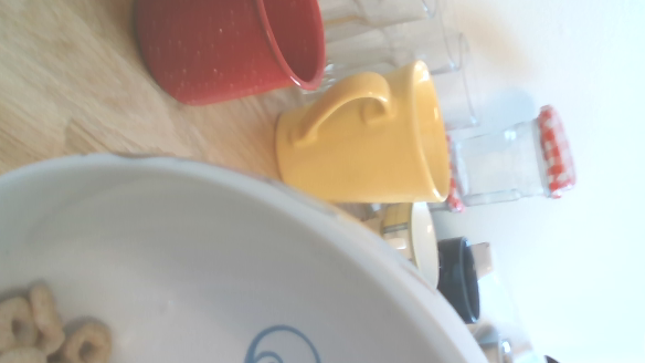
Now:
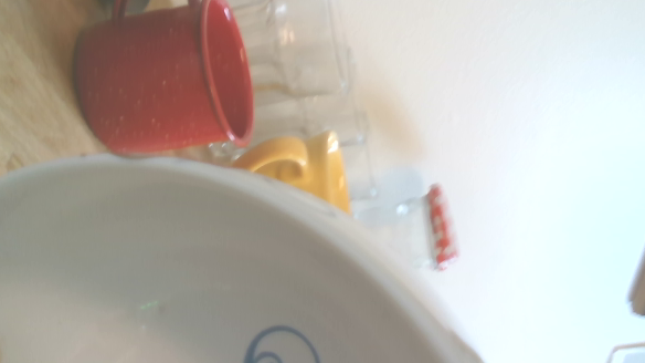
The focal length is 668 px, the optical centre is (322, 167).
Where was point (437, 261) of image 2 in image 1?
[550, 190]
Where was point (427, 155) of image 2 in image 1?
[536, 74]
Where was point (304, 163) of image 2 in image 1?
[386, 100]
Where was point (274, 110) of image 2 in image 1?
[359, 41]
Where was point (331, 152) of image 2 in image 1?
[421, 82]
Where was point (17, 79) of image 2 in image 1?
[70, 42]
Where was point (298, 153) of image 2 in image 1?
[379, 90]
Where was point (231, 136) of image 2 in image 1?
[296, 81]
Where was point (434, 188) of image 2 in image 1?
[545, 110]
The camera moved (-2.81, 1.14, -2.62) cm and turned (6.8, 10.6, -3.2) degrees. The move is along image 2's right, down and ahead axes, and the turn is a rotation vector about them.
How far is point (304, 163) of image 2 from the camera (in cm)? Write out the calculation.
Same point in image 1: (386, 100)
Lens distortion: small
Without the rotation = (386, 100) rotated by (-6.8, -10.6, 3.2) degrees = (263, 180)
Parallax in x = 263 - 304 = -41 px
Pixels from centre = 263 - 322 = -59 px
Depth = (focal length · move right - pixels from centre · move ahead) / parallax = (668 · (-2.81) - (-59) · (-2.62)) / (-41) = (-1877.08 - 154.58) / (-41) = -2031.66 / (-41) = 49.6 cm
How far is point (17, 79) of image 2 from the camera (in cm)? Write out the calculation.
Same point in image 1: (70, 42)
Lens distortion: small
Without the rotation = (70, 42) rotated by (-6.8, -10.6, 3.2) degrees = (-72, 97)
Parallax in x = -72 - 17 = -89 px
Pixels from centre = -72 - 322 = -394 px
Depth = (focal length · move right - pixels from centre · move ahead) / parallax = (668 · (-2.81) - (-394) · (-2.62)) / (-89) = (-1877.08 - 1032.28) / (-89) = -2909.36 / (-89) = 32.7 cm
